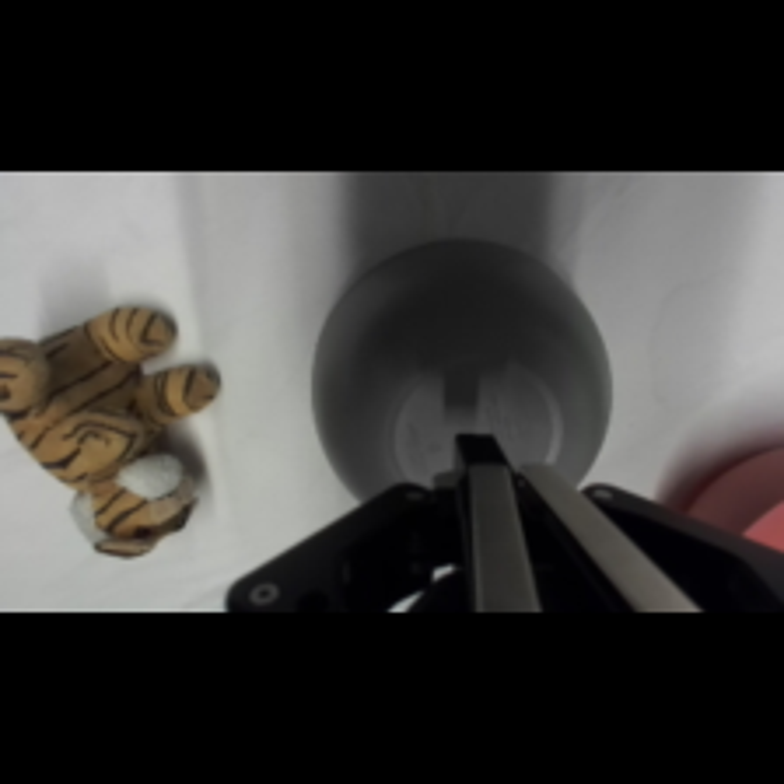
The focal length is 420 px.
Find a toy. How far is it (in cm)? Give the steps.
Pixel: (78, 400)
Edges: (66, 334), (189, 509)
Span in pixels = √((189 − 66)² + (509 − 334)²) = 214 px
Physical span ≈ 11.5 cm
Distance from the camera = focal length × physical span ÷ span in pixels = 420 × 11.5 ÷ 214 = 22.6 cm
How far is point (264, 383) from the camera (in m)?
0.26
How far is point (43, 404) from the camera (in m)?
0.20
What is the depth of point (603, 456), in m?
0.28
